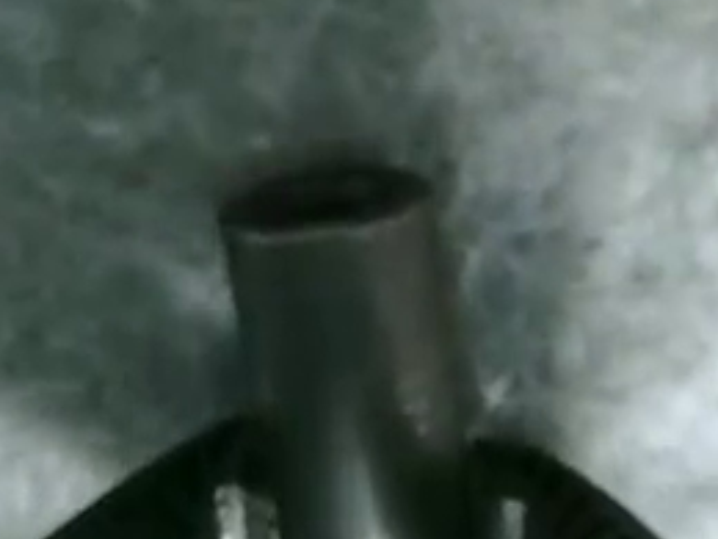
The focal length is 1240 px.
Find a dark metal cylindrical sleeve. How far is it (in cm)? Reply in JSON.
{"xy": [363, 388], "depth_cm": 9.9}
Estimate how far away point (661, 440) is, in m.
0.116
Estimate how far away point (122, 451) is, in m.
0.115
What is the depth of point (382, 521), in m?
0.103
